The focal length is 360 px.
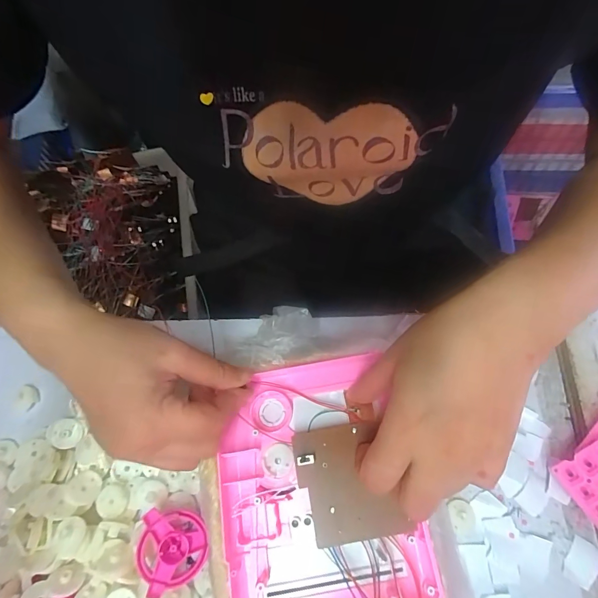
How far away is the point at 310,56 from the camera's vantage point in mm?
195

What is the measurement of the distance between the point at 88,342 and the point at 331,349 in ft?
0.54

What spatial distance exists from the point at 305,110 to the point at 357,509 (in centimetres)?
25.2

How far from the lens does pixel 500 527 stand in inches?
10.00

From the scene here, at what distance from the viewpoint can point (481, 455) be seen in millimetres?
195

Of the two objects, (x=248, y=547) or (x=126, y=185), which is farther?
(x=126, y=185)

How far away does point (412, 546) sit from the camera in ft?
0.75

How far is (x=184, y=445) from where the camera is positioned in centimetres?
21.8

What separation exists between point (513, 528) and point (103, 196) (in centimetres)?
75.6

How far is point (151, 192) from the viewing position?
698mm

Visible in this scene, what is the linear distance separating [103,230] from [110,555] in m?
0.53

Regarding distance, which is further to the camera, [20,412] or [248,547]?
[20,412]

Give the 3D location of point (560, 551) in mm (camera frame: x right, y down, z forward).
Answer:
(190, 183, 247)

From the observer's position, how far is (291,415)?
0.904 ft

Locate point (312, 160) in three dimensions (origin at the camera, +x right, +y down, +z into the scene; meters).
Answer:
(0.008, -0.082, 0.222)

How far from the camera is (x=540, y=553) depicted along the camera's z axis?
248 millimetres

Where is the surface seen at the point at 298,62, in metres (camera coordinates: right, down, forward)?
(0.000, -0.126, 0.200)

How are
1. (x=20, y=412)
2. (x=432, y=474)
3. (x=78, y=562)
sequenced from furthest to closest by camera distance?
(x=20, y=412) → (x=78, y=562) → (x=432, y=474)

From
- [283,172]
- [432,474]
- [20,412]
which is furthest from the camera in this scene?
[20,412]

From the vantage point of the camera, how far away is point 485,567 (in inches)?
9.78

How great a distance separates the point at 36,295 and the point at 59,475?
15.2 centimetres

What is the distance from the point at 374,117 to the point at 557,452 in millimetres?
281

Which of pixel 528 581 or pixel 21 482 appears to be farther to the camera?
pixel 21 482
